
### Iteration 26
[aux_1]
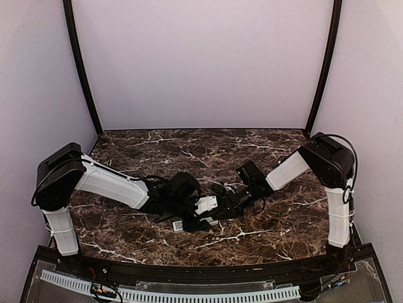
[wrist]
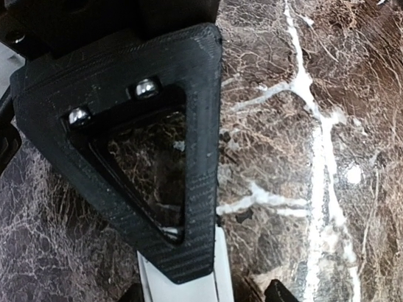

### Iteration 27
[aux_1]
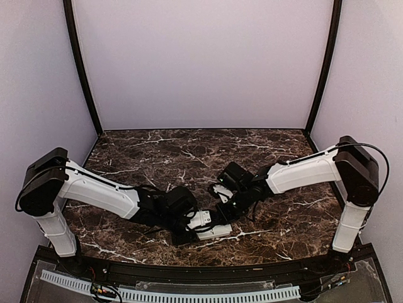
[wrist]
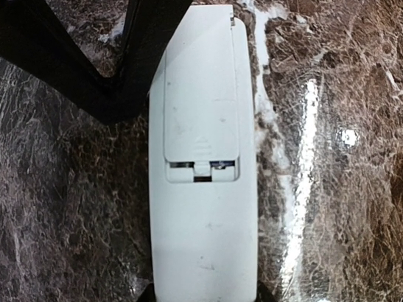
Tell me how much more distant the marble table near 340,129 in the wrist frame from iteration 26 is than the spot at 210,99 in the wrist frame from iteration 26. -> 5.5 centimetres.
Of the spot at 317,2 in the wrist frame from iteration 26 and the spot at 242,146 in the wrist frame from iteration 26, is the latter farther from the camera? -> No.
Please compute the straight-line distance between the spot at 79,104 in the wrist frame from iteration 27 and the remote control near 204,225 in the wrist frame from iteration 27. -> 5.7 centimetres.
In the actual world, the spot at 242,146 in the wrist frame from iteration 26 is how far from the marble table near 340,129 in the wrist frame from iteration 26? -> 5.5 centimetres.
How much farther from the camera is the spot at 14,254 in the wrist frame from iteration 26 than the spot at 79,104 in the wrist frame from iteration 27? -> 3.8 centimetres.
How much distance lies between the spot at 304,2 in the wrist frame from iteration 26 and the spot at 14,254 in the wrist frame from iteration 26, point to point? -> 25.8 centimetres.
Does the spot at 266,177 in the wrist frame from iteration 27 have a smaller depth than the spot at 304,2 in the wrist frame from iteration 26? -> Yes.
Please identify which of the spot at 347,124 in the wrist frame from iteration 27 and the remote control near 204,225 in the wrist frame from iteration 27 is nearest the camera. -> The remote control near 204,225 in the wrist frame from iteration 27.
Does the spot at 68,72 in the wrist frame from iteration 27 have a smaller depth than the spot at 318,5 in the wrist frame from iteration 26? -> Yes.
